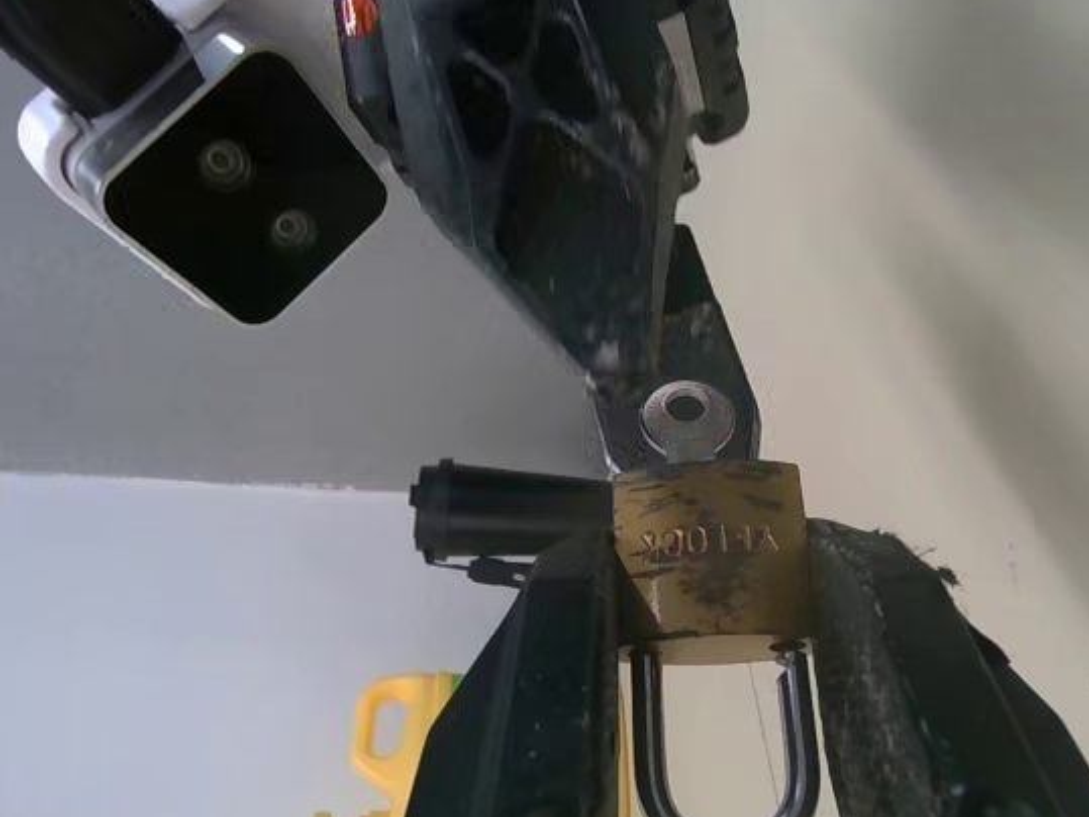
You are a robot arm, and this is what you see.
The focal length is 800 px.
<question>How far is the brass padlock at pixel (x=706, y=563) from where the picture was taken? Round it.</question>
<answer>9 cm</answer>
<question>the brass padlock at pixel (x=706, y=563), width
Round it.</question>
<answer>2 cm</answer>
